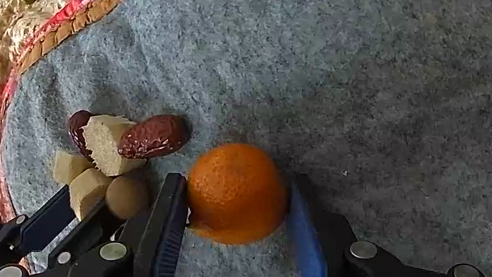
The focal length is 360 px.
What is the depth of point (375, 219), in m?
0.103
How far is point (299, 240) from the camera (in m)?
0.094
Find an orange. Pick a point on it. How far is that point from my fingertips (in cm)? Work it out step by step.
Where the fingertips would meet: at (238, 189), depth ≈ 12.9 cm
Orange: at (236, 194), depth ≈ 10.3 cm
Ahead = object depth − fingertip depth = 10.3 − 12.9 = -2.6 cm
Right of the fingertips ≈ -0.1 cm
Down from the fingertips ≈ -0.6 cm
Total distance = √(ahead² + right² + down²) = √((-2.6)² + (-0.1)² + (-0.6)²) = 2.7 cm
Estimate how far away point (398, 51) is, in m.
0.101
